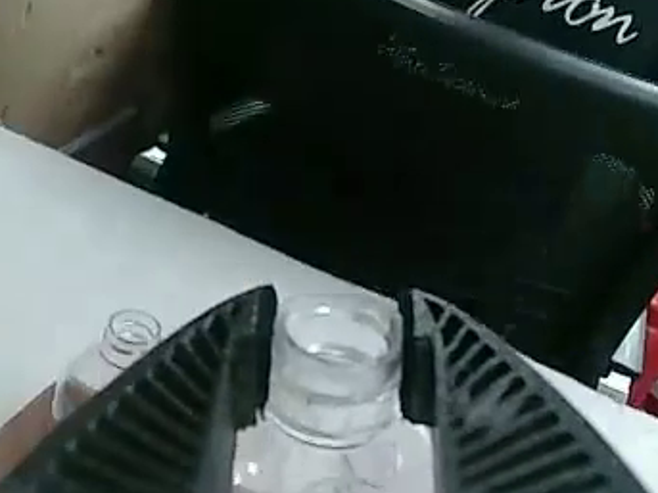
For pixel (23, 398) and pixel (102, 223), which is farther from the camera?
Answer: pixel (102, 223)
Pixel (14, 300) from pixel (23, 398), distance? Spell it out.
Answer: seven centimetres
Could you estimate how far pixel (14, 300) is from the camera? Spell it out.
Answer: forty-five centimetres
Say which is more distant from the camera: pixel (528, 480) or pixel (154, 227).
Answer: pixel (154, 227)
Say the depth of pixel (444, 31). Spell it out.
Answer: sixty centimetres
Need depth of pixel (634, 27) from the camera. Spell it out.
Answer: seventy centimetres
